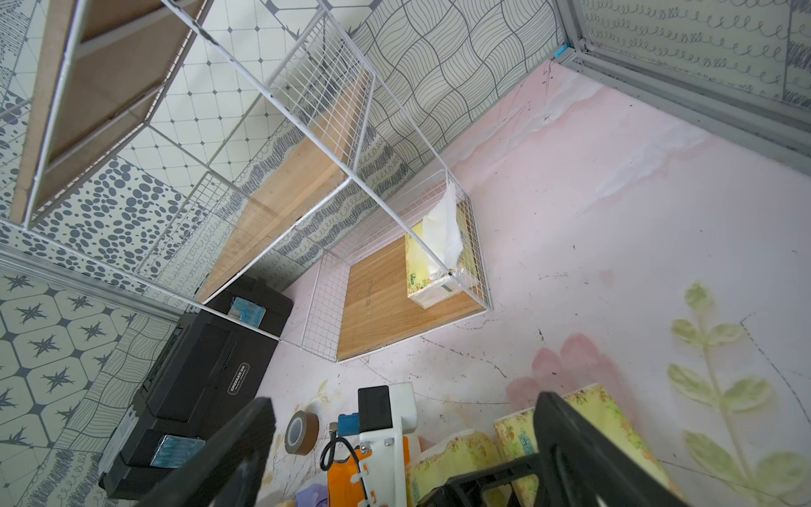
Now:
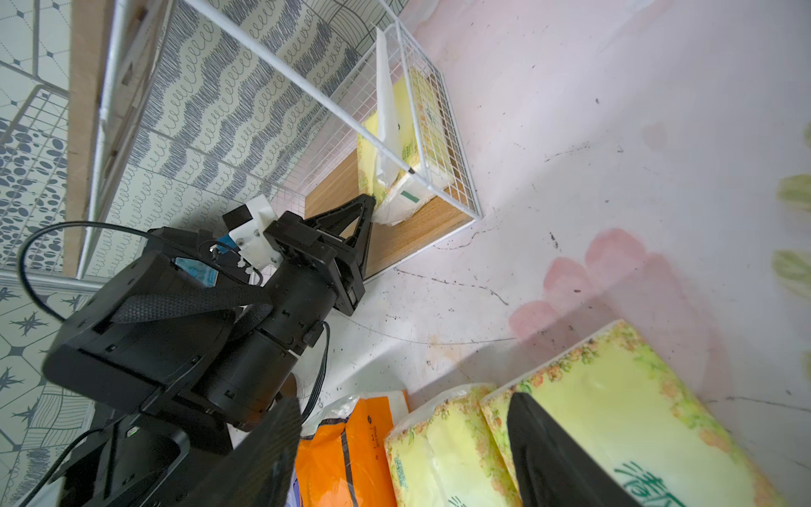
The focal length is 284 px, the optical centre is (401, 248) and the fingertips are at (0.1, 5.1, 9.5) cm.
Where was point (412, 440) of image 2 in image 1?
[427, 467]
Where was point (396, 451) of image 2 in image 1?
[413, 476]
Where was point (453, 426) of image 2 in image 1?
[460, 456]
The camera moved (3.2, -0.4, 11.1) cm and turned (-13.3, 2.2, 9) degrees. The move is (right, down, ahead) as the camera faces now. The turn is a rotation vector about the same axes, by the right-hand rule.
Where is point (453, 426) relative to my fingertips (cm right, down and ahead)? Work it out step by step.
In image 1: (460, 456)
Lens distortion: small, but non-square pixels can throw off triangulation
Depth by eye ~ 18.5 cm
Right of the camera ~ 3.4 cm
Down from the camera ~ 10.9 cm
From the fingertips = (right, down, depth) - fingertips = (3.4, 10.9, 18.5) - (0.1, 5.1, 9.5) = (3.3, 5.8, 9.0) cm
Between the fingers? no
